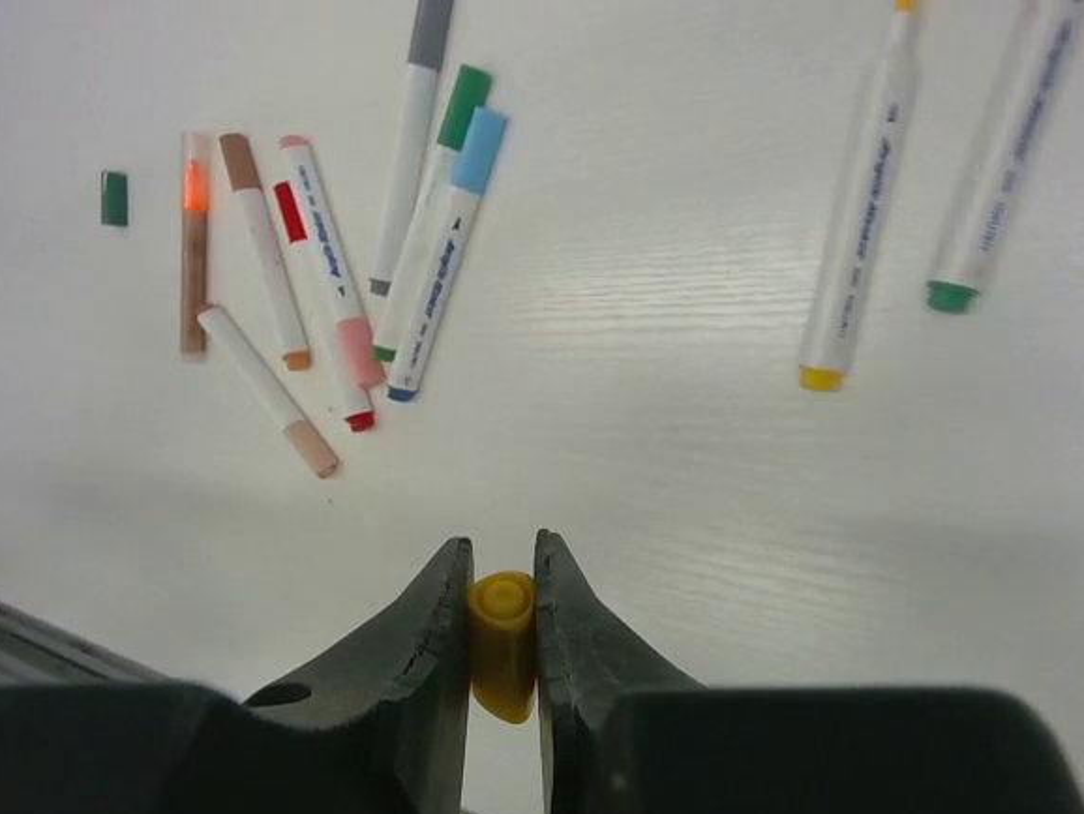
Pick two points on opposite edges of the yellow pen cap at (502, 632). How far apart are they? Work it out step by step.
Physical size ≈ 2.7 cm
Opposite edges: (502, 571), (502, 721)
Size in pixels = 721 − 571 = 150 px
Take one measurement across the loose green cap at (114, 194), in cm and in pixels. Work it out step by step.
Physical size ≈ 3.1 cm
Opposite edges: (114, 171), (114, 226)
Size in pixels = 226 − 171 = 55 px
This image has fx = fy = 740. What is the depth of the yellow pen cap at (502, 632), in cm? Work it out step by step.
Distance from the camera = focal length × physical size / size in pixels = 740 × 2.7 / 150 = 13.3 cm
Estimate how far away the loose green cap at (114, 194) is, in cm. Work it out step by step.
Distance from the camera = focal length × physical size / size in pixels = 740 × 3.1 / 55 = 41.7 cm
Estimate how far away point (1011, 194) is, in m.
0.19
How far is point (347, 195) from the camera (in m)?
0.33
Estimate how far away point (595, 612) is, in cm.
10.0
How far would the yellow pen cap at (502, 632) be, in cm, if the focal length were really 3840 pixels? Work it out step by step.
Distance from the camera = focal length × physical size / size in pixels = 3840 × 2.7 / 150 = 69.1 cm
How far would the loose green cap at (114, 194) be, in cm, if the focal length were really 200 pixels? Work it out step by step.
Distance from the camera = focal length × physical size / size in pixels = 200 × 3.1 / 55 = 11.3 cm
